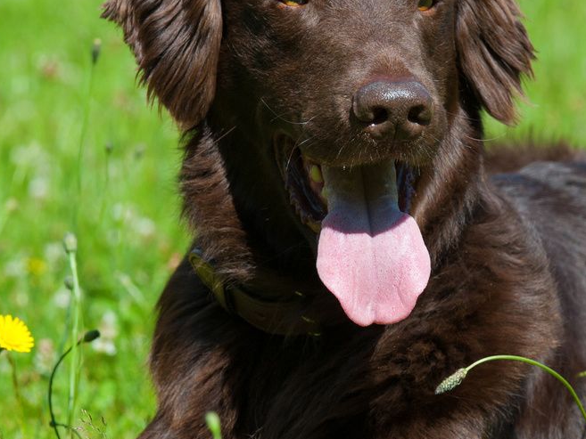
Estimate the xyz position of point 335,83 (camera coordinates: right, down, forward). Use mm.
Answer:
(88, -278, 2873)

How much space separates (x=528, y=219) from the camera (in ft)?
11.5

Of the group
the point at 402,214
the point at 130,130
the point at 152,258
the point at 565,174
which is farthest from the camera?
the point at 130,130

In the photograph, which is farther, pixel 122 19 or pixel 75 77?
pixel 75 77

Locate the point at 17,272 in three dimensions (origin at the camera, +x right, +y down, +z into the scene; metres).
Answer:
(-0.91, 0.18, 4.72)

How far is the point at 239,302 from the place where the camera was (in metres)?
3.16

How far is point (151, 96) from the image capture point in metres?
3.30

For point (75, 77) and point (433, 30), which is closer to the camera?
point (433, 30)

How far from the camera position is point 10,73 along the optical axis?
6634mm

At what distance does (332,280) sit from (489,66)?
0.80m

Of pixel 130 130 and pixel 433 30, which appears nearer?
pixel 433 30

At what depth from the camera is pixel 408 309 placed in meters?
2.91

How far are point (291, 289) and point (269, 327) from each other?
0.10m

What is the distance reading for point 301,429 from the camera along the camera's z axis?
9.92ft

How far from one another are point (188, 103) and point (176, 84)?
58mm

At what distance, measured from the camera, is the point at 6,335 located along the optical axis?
272cm

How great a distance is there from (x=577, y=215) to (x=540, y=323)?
2.59ft

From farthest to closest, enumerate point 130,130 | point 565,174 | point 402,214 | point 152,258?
point 130,130
point 152,258
point 565,174
point 402,214

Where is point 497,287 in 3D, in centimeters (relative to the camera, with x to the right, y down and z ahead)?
(46, 15, 311)

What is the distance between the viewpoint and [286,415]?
3061 millimetres

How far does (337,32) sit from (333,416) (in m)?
0.82

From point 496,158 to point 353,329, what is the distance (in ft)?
5.08

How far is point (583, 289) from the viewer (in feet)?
11.7
